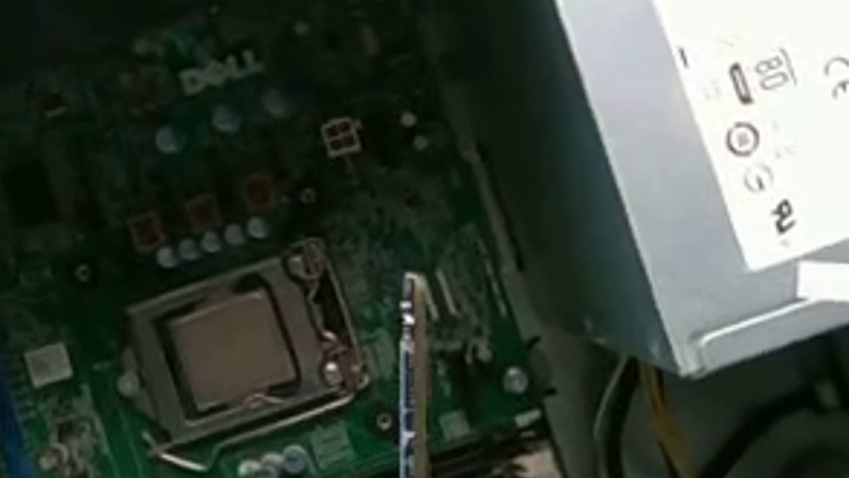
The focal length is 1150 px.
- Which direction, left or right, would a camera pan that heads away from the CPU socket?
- Right.
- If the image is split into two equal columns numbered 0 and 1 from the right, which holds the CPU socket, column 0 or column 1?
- Column 1.
